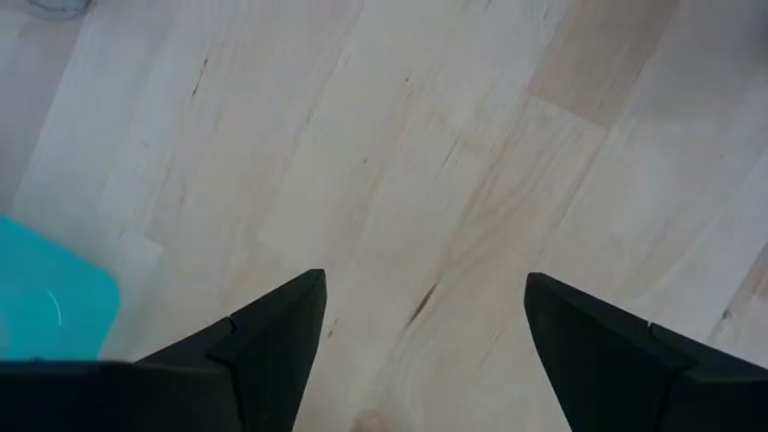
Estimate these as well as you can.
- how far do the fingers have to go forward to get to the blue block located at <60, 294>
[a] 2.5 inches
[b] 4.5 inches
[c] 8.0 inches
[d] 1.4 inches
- a
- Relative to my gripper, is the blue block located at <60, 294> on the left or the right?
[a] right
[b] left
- b
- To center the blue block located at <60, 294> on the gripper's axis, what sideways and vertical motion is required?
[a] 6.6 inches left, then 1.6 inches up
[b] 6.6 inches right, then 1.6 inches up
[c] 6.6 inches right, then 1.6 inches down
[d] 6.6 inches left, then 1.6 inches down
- d
